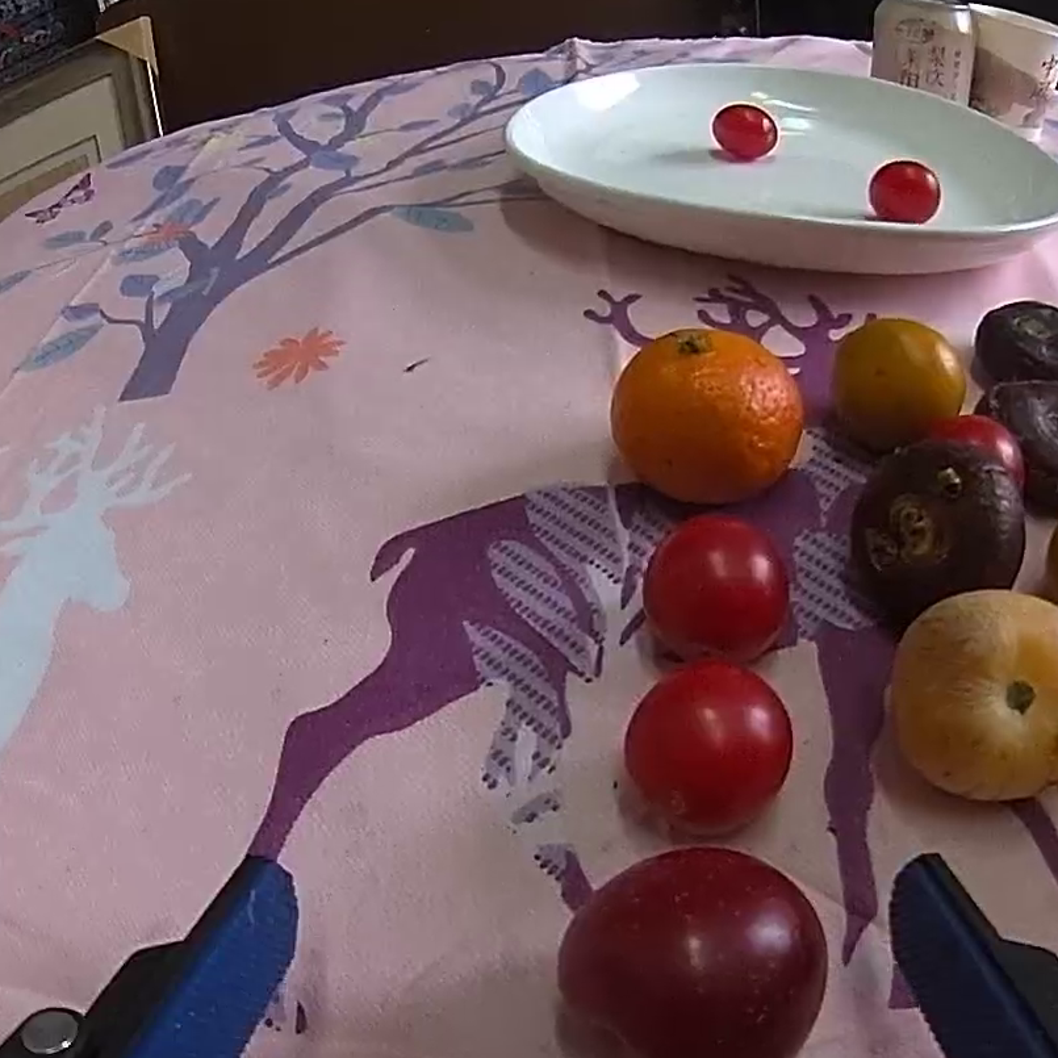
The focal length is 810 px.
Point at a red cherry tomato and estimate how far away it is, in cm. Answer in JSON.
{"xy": [709, 736], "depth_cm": 13.2}
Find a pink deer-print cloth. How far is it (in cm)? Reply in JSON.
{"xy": [226, 522], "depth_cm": 20.3}
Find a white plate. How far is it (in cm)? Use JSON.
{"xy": [621, 149], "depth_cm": 33.8}
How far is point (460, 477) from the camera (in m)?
0.207
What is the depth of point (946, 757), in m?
0.131
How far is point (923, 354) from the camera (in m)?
0.183
